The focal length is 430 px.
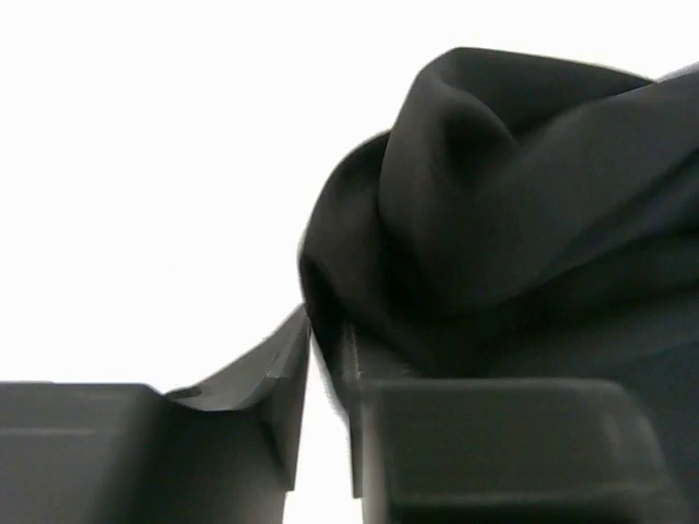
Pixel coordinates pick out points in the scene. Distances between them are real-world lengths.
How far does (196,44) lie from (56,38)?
7.8 cm

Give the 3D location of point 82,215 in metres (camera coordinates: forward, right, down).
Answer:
(0.259, -0.158, -0.031)

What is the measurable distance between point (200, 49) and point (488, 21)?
0.120 m

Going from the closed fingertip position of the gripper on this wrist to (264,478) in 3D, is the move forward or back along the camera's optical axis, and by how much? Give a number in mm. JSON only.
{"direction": "back", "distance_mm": 80}

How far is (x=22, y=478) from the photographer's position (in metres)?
0.030

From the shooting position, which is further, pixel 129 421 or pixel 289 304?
pixel 289 304

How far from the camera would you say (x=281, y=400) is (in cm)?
8.4

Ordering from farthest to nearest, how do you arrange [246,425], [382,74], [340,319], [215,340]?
[215,340], [382,74], [340,319], [246,425]

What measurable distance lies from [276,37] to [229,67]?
1.03 inches

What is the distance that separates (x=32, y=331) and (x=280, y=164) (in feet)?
0.905

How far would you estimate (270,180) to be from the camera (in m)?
0.208

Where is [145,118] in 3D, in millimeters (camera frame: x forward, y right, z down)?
(212, -98, -74)

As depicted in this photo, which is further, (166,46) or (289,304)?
(289,304)

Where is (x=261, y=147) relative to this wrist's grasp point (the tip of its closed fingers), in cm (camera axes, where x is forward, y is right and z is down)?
(5.2, -3.2, -7.2)

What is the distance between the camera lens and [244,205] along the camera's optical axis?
220 millimetres

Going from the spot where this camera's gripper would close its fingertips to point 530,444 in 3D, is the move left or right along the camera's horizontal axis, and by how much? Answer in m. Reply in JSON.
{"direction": "right", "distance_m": 0.019}

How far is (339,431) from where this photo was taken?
286mm

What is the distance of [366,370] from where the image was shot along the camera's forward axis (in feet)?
0.285

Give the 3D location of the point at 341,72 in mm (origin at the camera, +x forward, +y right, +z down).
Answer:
(174, 0, -79)

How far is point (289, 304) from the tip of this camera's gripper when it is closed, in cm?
9.7

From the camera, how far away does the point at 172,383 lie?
12.39 inches

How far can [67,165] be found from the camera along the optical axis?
243 millimetres

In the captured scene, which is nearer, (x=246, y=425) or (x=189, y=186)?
(x=246, y=425)

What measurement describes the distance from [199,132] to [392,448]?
0.206 metres

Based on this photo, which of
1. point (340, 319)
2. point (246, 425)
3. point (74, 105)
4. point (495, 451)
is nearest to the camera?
point (495, 451)

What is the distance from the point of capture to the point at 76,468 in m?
0.030

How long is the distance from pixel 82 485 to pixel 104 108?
0.772ft
